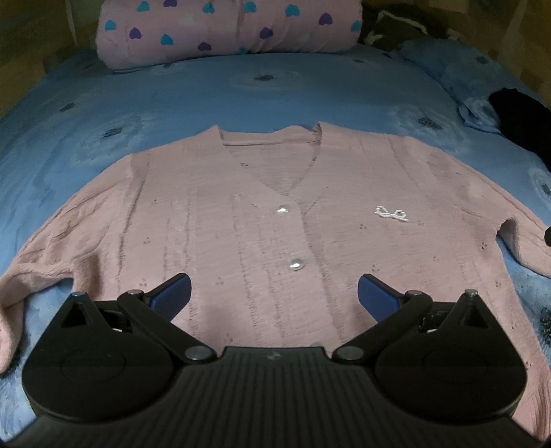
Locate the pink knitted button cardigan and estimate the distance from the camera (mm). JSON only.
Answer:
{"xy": [241, 221], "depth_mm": 249}

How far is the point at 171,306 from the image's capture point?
0.111 m

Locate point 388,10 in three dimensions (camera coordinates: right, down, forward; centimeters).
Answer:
(52.7, -95.3, 81.4)

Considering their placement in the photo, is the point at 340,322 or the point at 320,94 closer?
the point at 340,322

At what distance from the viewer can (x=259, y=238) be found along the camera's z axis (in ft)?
0.770

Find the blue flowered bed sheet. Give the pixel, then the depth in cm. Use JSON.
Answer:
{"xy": [275, 90], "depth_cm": 48.7}

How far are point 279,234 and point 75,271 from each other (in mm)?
196

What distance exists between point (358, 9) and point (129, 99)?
27.49 inches

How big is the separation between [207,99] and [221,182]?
0.887 feet

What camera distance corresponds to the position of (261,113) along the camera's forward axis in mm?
406

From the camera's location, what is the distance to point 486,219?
0.687ft

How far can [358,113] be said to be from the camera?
16.19 inches

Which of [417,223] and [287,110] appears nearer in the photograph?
[417,223]

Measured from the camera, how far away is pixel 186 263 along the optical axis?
0.217 metres

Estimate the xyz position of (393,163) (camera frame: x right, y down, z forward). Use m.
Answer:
(0.156, -0.069, 0.308)

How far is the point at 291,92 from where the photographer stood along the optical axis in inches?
18.69

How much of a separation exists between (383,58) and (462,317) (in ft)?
3.135

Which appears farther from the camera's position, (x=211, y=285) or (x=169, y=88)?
(x=169, y=88)

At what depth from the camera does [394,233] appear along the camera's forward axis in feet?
0.775
